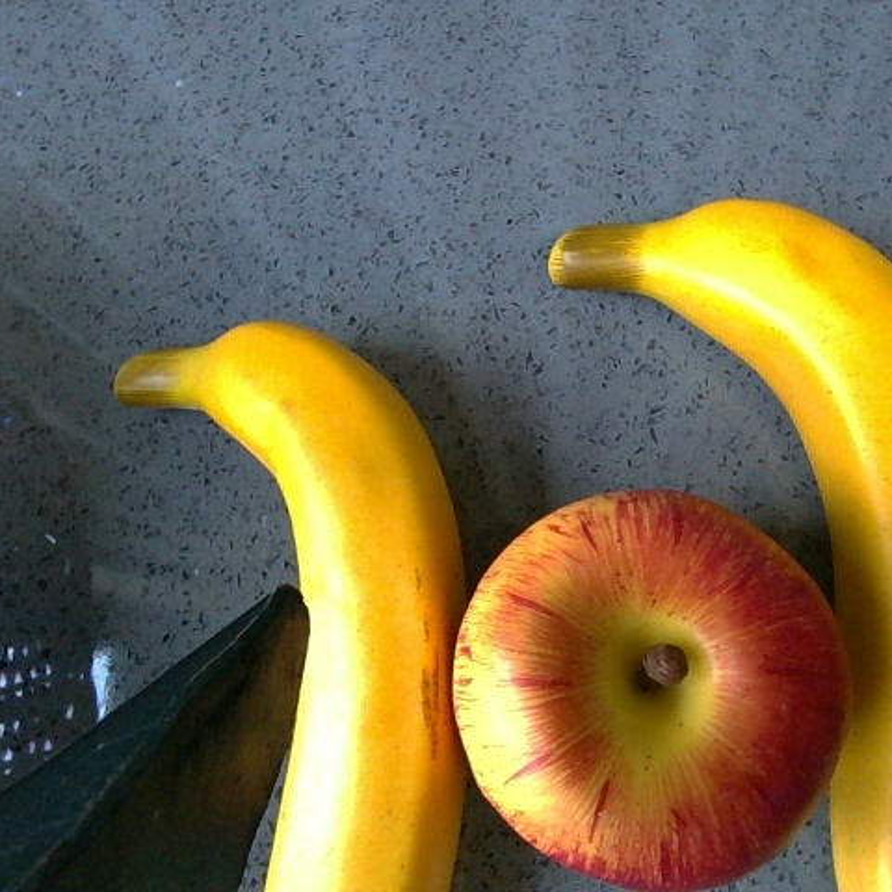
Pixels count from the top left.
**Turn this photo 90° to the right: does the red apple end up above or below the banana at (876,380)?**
above

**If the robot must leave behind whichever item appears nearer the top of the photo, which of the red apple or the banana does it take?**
the red apple

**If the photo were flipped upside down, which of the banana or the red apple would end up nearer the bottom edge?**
the banana

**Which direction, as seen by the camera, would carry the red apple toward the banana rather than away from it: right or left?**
right

